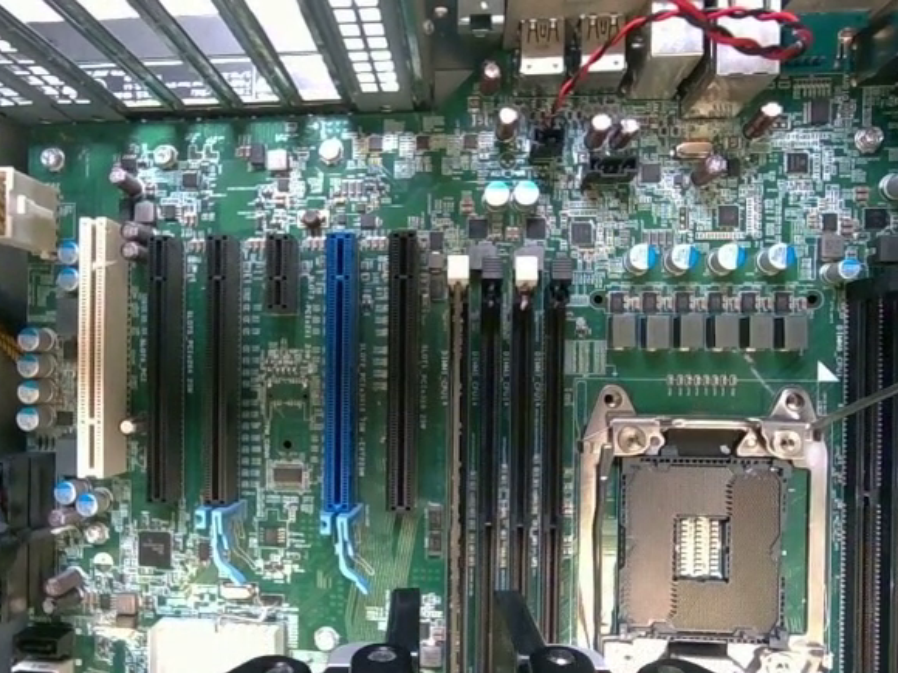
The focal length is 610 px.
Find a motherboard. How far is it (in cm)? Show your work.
Location: (302, 282)
Edges: (32, 402), (848, 373)
Apparent size = sqrt((848 - 32)^2 + (402 - 373)^2) = 817 px
Physical size: about 27.0 cm
Depth = focal length * physical size / apparent size = 610 * 27.0 / 817 = 20.2 cm
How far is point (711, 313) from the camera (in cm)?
19.4
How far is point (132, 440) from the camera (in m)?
0.212
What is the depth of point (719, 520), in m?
0.193
